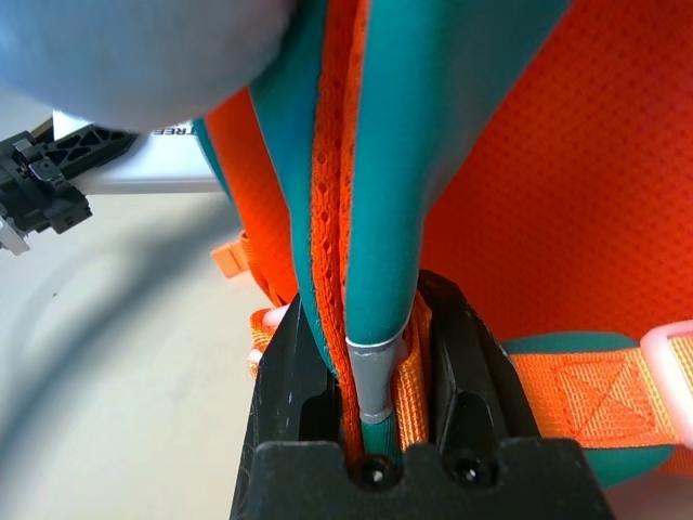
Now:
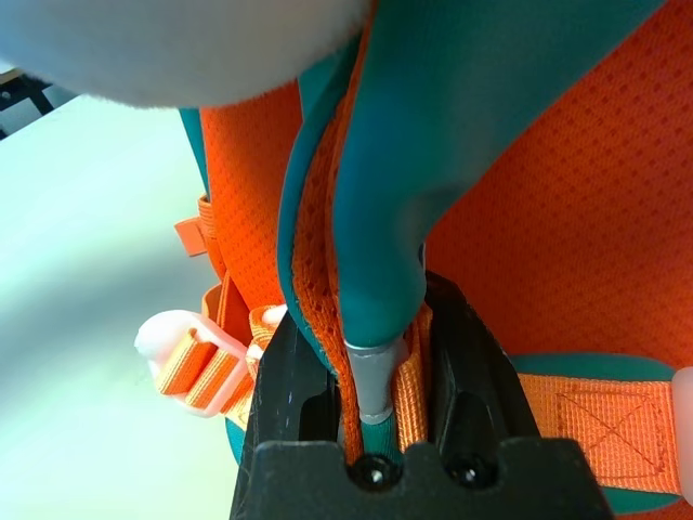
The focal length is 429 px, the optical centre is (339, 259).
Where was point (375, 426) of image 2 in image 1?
moved
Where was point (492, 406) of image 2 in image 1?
on the gripper
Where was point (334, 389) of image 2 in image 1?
on the gripper
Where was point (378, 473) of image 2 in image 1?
on the gripper
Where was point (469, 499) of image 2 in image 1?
on the gripper
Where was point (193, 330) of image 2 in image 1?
hidden
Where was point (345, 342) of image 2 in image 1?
moved
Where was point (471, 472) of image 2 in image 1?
on the gripper
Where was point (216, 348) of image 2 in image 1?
hidden
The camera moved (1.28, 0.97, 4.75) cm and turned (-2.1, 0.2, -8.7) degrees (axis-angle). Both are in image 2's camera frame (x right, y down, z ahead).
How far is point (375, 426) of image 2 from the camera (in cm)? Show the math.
In image 1: it moved, so can't triangulate
Depth by eye ≈ 8.8 cm
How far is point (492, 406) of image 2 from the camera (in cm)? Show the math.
In image 1: it moves with the camera, so can't triangulate
Depth by eye ≈ 7.5 cm
